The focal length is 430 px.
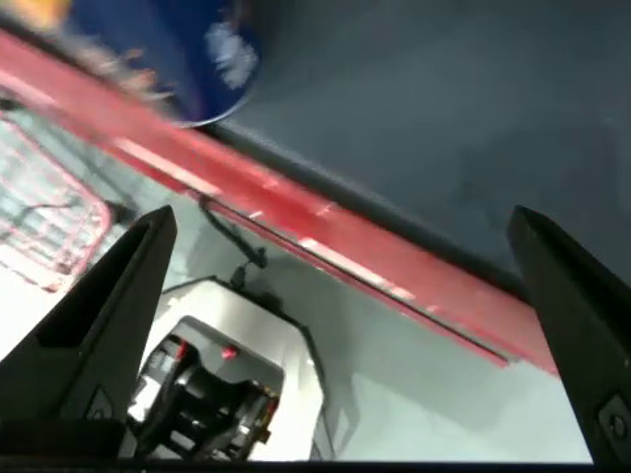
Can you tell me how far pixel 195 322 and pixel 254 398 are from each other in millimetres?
206

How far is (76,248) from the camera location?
1.144m

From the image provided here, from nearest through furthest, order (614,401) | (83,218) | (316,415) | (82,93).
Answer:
(614,401) < (82,93) < (316,415) < (83,218)

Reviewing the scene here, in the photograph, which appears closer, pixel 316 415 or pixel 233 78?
pixel 233 78

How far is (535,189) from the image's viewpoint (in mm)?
186

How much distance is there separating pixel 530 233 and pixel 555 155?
92mm

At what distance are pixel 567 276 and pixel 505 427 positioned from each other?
1.116m

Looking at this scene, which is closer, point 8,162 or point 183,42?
point 183,42

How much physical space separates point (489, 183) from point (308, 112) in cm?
8.6

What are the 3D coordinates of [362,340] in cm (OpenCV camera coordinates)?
(11.6, 26.4, 109.5)

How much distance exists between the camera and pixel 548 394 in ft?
3.420

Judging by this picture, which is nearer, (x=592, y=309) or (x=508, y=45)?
(x=592, y=309)

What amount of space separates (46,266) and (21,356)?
126.1 centimetres

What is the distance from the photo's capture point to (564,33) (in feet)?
0.635

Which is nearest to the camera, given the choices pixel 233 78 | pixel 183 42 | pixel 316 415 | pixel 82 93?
pixel 183 42

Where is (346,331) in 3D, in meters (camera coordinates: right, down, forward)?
(0.077, 0.242, 1.101)

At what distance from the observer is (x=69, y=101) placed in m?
0.233

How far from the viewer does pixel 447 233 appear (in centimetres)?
18.7

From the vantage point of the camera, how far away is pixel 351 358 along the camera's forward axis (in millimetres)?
1092

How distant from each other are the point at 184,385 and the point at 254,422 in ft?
0.557

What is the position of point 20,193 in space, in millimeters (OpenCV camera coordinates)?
(-811, -117, 1166)

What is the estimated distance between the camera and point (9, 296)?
120.3 centimetres

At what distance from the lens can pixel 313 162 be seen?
19.6 centimetres
